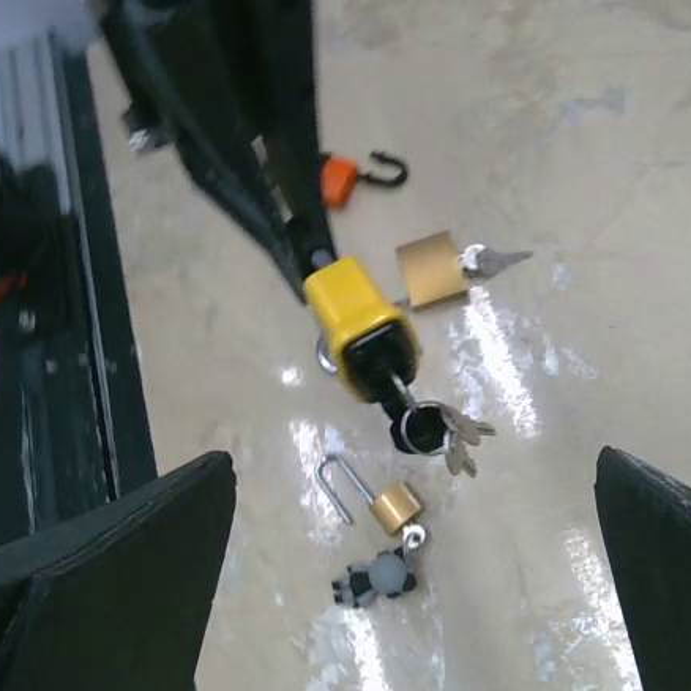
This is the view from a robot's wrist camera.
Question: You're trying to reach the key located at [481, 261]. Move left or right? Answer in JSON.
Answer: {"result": "right"}

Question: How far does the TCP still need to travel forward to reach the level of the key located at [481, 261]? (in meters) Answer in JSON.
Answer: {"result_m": 0.30}

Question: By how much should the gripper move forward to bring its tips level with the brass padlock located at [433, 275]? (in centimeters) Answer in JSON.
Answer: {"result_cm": 29}

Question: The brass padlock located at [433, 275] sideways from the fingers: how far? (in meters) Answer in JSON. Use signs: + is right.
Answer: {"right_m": 0.01}

